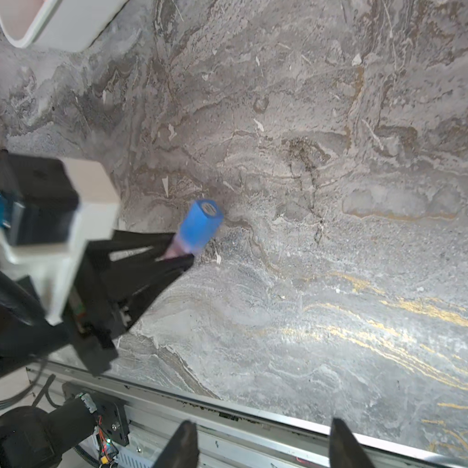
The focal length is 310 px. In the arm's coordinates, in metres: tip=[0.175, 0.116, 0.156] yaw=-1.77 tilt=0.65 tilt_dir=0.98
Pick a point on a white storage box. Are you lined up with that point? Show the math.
White storage box: pixel (64, 22)
Spot straight below the gripper: (389, 299)
Offset right in the image ≈ -0.294 m
Offset up in the image ≈ 0.206 m
Image right, in the arm's axes = (cos(yaw), sin(yaw)) = (cos(-1.77), sin(-1.77)) = (-0.198, -0.980)
Image up, in the arm's axes = (-sin(yaw), cos(yaw)) = (0.980, -0.198)
Move = offset right × image right + offset up × image up = -0.294 × (-0.198, -0.980) + 0.206 × (0.980, -0.198) = (0.260, 0.247) m
Target = tip + move = (0.175, 0.116) + (0.260, 0.247) = (0.435, 0.363) m
Distance to move = √(0.260² + 0.247²) = 0.359 m
Lined up (within 0.02 m)? 0.359 ≥ 0.02, so no
